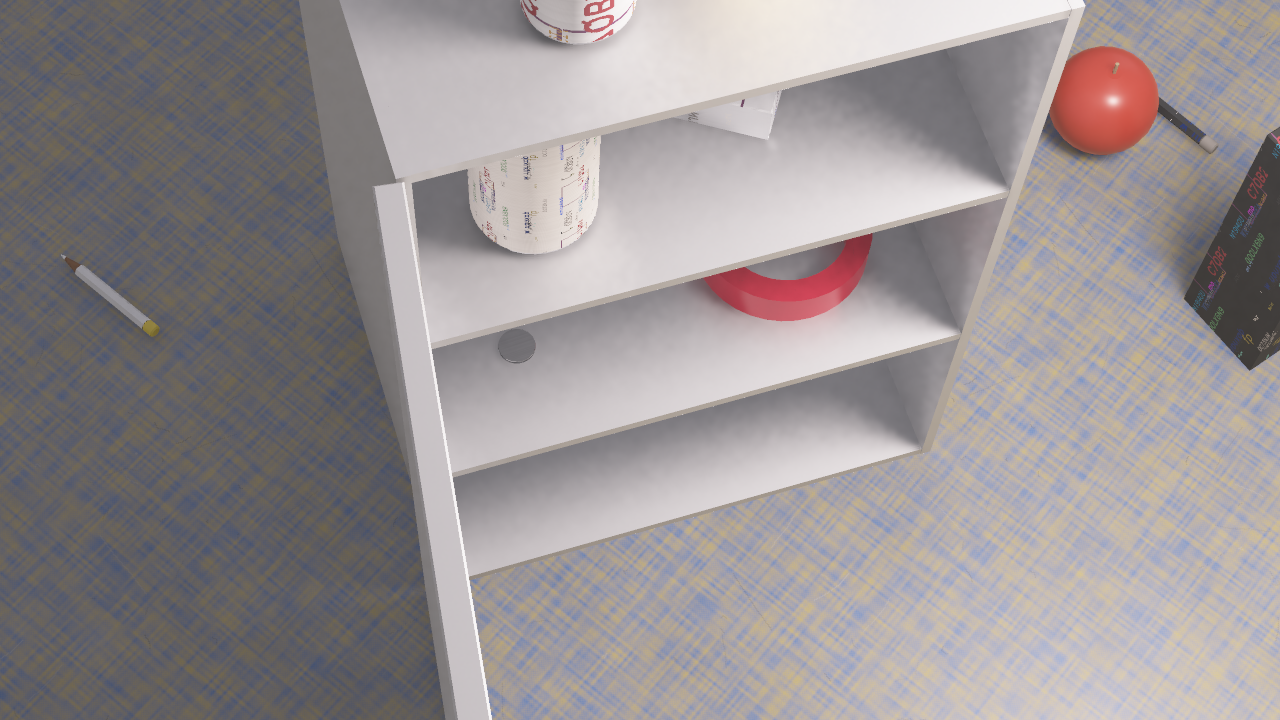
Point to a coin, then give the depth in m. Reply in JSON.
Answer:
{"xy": [516, 346], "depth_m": 1.333}

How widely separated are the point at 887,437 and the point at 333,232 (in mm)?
395

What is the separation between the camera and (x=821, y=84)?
1.23 metres

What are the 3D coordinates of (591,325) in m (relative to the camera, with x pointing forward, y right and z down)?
(1.343, -0.028, -0.020)

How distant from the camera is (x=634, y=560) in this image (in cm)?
145.8

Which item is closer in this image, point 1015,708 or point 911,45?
point 911,45

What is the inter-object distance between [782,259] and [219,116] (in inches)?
17.75

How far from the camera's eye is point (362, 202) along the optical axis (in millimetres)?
1243

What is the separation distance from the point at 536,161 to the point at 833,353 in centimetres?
30.6

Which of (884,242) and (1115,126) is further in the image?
(1115,126)

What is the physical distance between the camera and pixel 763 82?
103.9 centimetres

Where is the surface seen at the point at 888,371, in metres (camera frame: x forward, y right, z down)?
(1.517, 0.163, 0.008)

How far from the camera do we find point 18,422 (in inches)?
58.51

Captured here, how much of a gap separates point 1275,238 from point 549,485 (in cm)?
47.6

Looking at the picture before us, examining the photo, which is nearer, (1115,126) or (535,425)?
(535,425)

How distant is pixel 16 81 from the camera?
1603 mm

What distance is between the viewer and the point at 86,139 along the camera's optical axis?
1584 millimetres

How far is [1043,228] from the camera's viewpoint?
62.11 inches
